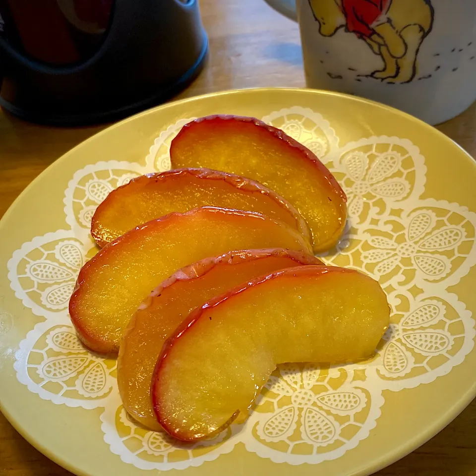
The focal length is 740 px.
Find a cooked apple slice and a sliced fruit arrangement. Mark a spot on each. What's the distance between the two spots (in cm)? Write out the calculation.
Cooked apple slice: at (158, 262), depth ≈ 23.6 cm
Sliced fruit arrangement: at (223, 291), depth ≈ 22.1 cm
Difference in the image plane ≈ 2.2 cm
Depth difference = 23.6 − 22.1 = 1.5 cm
Total distance = √(difference in the image plane² + depth difference²) = √(2.2² + 1.5²) = 2.7 cm
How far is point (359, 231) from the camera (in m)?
0.262
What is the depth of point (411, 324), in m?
0.228
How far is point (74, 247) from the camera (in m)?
0.267
